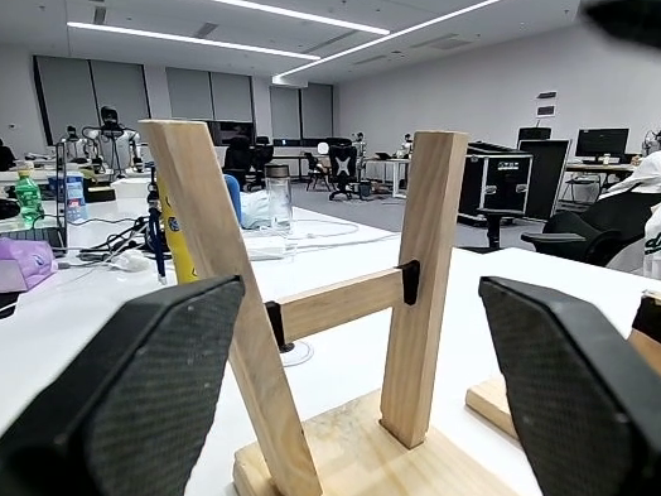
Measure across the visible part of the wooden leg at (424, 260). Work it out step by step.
True span ≈ 21.4 cm
Edges: (401, 441), (442, 133)
Span in the image = sqrt((442 - 401)^2 + (441 - 133)^2) = 311 px
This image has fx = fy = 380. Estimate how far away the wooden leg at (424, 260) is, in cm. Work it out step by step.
Distance from the camera = focal length * true span / span in the image = 380 * 21.4 / 311 = 26.1 cm
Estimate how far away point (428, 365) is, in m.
0.265
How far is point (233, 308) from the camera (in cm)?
9.2
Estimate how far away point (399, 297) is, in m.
0.256
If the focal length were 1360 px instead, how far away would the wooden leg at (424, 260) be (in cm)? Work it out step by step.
Distance from the camera = focal length * true span / span in the image = 1360 * 21.4 / 311 = 93.6 cm
